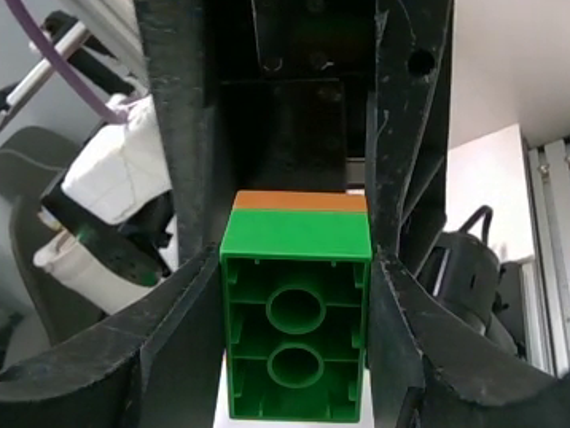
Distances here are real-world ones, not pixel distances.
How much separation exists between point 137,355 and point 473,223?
19.76 inches

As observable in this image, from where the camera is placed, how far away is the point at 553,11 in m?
0.592

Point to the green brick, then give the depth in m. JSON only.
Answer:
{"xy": [295, 334], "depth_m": 0.142}

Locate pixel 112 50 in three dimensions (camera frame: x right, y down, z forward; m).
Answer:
(-0.183, -0.175, 0.665)

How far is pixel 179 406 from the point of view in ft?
0.317

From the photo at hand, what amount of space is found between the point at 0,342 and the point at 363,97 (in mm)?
2942

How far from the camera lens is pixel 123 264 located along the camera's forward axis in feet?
1.736

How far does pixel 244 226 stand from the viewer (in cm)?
13.9

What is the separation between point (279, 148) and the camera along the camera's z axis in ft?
0.680

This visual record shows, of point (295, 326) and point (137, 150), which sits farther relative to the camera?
point (137, 150)

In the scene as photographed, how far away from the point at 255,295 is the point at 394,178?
0.054 m

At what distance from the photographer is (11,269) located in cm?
263.5

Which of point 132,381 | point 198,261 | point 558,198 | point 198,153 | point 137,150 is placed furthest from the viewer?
point 558,198

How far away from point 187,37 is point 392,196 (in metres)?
0.073

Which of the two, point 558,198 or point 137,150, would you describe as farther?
point 558,198

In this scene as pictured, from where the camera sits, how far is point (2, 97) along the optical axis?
79.2 centimetres

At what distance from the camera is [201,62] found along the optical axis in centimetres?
17.6

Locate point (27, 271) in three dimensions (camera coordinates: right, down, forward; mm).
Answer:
(-675, 148, 1692)
